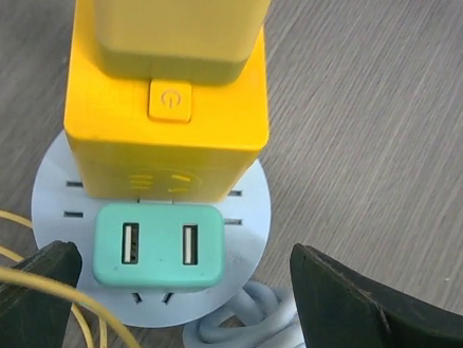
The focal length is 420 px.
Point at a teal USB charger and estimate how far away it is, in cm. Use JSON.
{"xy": [152, 248], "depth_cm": 12.3}
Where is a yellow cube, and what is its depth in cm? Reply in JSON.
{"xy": [162, 140], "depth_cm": 11.5}
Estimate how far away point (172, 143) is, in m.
0.12
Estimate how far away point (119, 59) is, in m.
0.10
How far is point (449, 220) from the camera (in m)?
0.24
